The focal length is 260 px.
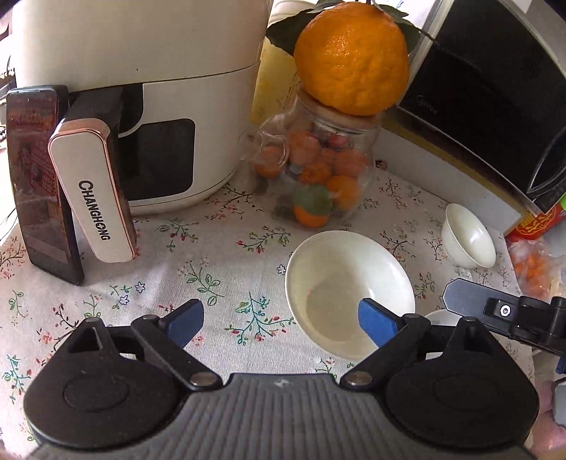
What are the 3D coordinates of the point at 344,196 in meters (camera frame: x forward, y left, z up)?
(0.260, -0.065, 0.045)

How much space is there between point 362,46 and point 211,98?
110mm

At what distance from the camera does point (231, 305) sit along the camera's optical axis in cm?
20.7

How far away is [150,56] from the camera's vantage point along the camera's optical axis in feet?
0.370

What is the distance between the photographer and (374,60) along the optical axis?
0.449 feet

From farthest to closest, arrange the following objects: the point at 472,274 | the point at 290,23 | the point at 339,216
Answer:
1. the point at 472,274
2. the point at 339,216
3. the point at 290,23

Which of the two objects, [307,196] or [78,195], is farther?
[307,196]

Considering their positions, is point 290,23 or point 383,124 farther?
point 383,124

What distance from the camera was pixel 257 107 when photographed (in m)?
0.300

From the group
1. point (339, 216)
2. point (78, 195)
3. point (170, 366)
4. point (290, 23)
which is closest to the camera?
point (170, 366)

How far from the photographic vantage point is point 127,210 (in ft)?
0.496

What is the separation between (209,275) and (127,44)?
7.29 inches

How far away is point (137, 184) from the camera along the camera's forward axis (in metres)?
0.189

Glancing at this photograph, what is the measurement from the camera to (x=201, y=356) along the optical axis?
0.581 feet

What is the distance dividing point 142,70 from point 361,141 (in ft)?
0.620

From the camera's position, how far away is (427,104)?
278 millimetres

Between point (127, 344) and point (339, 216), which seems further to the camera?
point (339, 216)

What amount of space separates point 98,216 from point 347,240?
0.630ft

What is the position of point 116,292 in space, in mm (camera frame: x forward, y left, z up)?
(181, 133, -42)

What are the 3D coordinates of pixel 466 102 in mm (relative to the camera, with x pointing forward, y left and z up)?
(257, -255, 191)

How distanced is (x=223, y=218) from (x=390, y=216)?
0.725 ft

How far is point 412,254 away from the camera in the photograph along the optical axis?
0.304 meters

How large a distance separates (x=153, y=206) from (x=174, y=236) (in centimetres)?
3.4
